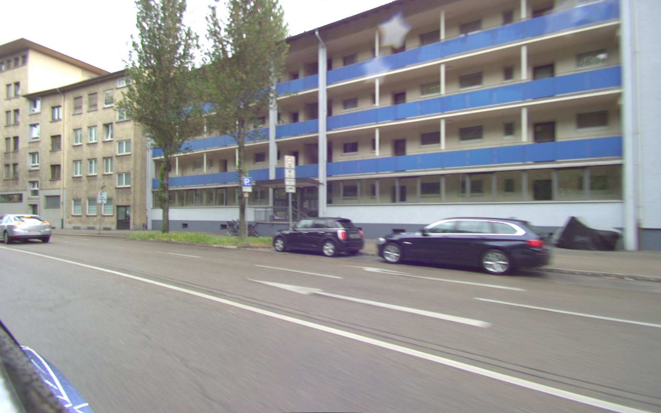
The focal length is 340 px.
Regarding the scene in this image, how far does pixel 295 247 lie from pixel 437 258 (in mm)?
5700

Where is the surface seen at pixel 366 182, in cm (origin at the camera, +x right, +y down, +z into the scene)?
(239, -130, 2007)

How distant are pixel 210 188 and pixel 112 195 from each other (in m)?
10.5

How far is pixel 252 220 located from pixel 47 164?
2503cm

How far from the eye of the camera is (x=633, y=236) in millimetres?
12613

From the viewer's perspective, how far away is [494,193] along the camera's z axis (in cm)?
1536

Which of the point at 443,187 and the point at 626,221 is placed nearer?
the point at 626,221

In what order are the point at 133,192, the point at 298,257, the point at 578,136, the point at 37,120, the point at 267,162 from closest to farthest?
1. the point at 298,257
2. the point at 578,136
3. the point at 267,162
4. the point at 133,192
5. the point at 37,120

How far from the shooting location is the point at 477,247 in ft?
29.5

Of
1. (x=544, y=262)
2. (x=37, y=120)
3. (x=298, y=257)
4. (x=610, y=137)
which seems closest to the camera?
(x=544, y=262)

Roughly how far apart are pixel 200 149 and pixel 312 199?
36.8ft

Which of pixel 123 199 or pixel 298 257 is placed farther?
pixel 123 199

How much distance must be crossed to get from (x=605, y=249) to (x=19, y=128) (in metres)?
48.3

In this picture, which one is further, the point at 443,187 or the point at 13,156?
the point at 13,156

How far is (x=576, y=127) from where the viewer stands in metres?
14.9

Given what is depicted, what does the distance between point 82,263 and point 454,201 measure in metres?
15.8

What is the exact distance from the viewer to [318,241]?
12.5 metres

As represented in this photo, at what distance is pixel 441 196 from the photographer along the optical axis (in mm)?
17928

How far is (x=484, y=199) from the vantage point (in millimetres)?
16729

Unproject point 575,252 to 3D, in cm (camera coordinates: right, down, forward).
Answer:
(907, 165, 1245)

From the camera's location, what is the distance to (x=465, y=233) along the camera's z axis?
30.3 feet

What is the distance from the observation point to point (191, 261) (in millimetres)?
10951

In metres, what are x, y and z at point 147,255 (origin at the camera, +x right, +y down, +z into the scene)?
(-6.62, 1.82, 12.80)
